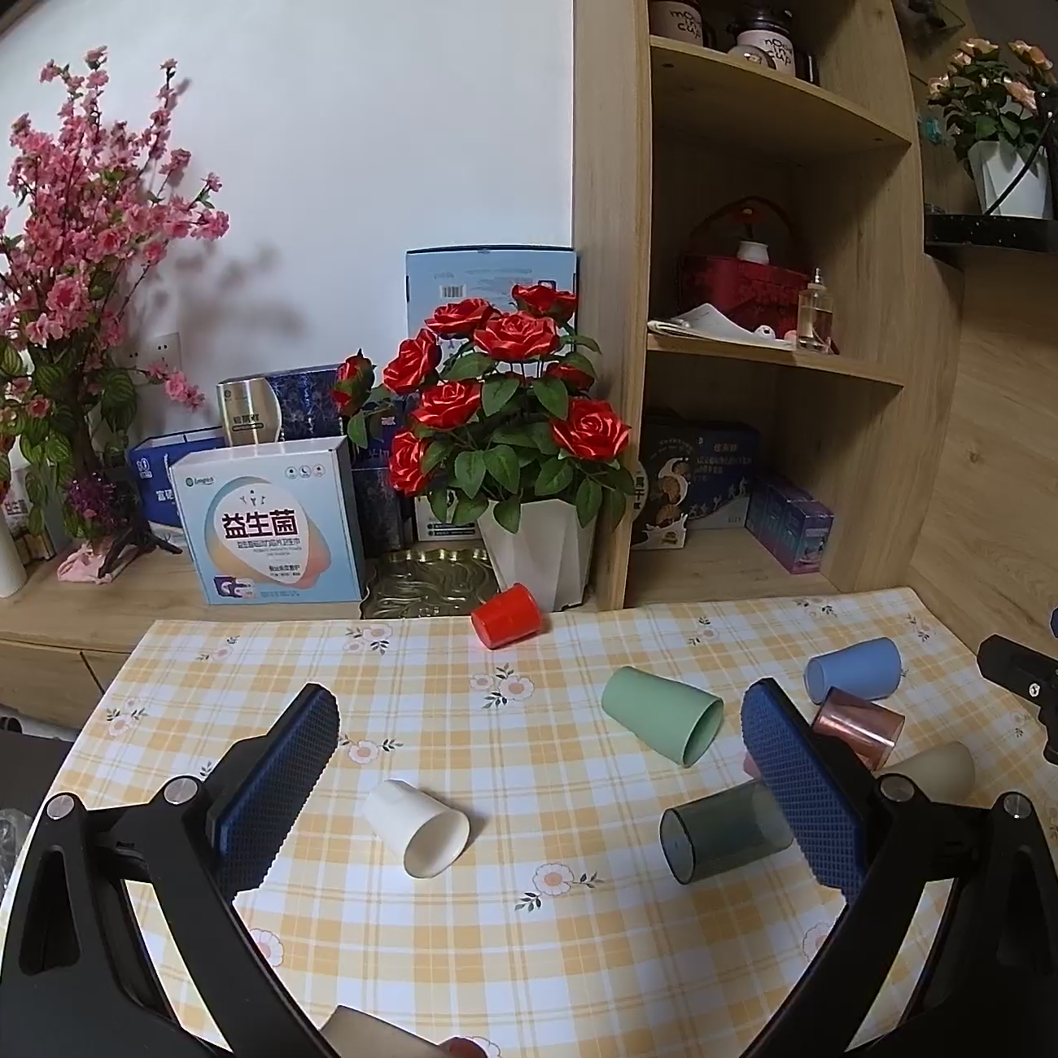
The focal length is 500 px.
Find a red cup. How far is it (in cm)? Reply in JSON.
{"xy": [506, 618], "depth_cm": 56.4}
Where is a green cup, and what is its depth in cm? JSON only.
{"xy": [678, 718], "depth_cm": 40.1}
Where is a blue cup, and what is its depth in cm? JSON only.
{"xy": [867, 670], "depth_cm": 44.7}
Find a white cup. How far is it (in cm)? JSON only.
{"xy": [416, 824], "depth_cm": 30.2}
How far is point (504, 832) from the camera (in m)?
0.360
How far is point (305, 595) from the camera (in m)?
0.682
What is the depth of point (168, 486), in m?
0.768
